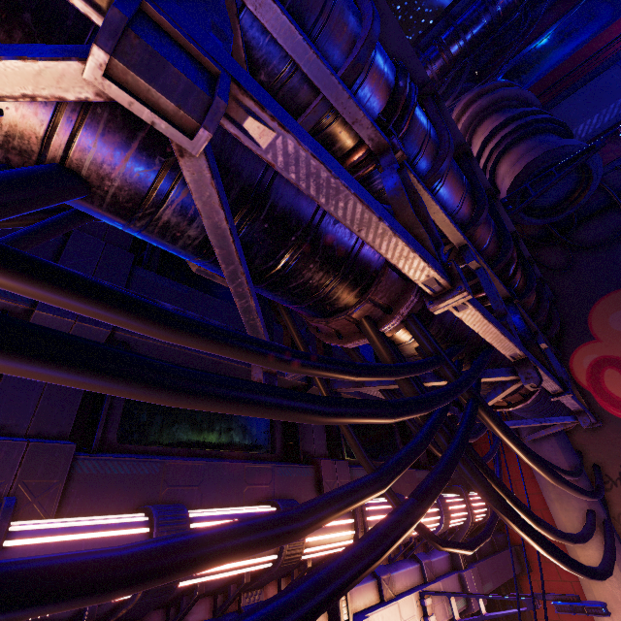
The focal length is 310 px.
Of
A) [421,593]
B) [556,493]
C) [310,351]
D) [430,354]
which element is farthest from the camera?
[556,493]

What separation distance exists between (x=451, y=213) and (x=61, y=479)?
663 cm

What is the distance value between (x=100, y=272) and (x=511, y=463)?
15.1 meters

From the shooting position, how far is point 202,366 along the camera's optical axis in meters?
5.66

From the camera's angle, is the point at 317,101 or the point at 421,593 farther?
the point at 421,593

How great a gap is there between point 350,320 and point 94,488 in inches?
140

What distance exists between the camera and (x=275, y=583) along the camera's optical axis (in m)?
5.04

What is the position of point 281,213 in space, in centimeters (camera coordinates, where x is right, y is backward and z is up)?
(-20, -220, 68)

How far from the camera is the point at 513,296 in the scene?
698 cm

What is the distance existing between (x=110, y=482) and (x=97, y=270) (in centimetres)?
294

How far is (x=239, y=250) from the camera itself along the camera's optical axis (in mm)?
1860

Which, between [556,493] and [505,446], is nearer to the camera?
[556,493]

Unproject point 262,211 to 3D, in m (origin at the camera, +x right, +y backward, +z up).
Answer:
(-0.33, -2.12, 0.68)

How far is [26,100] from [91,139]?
1.63ft

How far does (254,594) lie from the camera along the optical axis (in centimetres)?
468

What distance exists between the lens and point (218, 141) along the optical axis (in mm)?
1835

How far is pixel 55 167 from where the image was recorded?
5.30ft

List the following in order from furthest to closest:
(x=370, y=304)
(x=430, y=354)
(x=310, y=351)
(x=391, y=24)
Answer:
1. (x=391, y=24)
2. (x=310, y=351)
3. (x=430, y=354)
4. (x=370, y=304)

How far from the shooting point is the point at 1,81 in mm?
1055

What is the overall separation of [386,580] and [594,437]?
8000 millimetres

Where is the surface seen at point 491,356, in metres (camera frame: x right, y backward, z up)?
(2.85, -4.89, -0.73)

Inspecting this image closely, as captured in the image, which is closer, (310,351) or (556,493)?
(310,351)

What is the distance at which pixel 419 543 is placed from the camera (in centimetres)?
732
